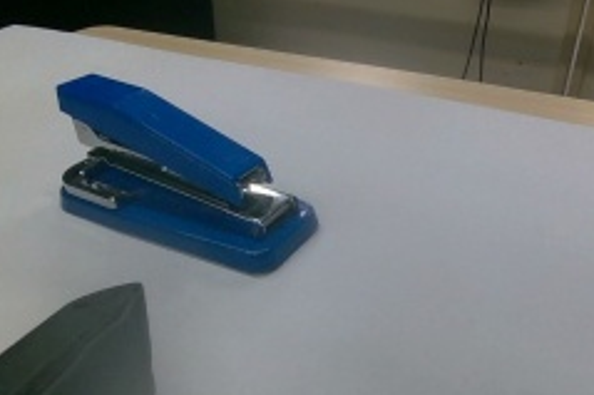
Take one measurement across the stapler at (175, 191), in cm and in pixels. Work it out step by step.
Real size ≈ 5.9 cm
Opposite edges: (158, 243), (199, 120)
Apparent size = √((199 − 158)² + (243 − 120)²) = 130 px
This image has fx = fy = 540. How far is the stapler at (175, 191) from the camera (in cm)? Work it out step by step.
Depth = focal length × real size ÷ apparent size = 540 × 5.9 ÷ 130 = 24.5 cm
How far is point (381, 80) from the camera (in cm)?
47.6
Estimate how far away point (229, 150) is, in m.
0.239
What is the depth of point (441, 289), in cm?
22.5
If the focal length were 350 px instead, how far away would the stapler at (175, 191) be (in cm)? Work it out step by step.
Depth = focal length × real size ÷ apparent size = 350 × 5.9 ÷ 130 = 15.9 cm
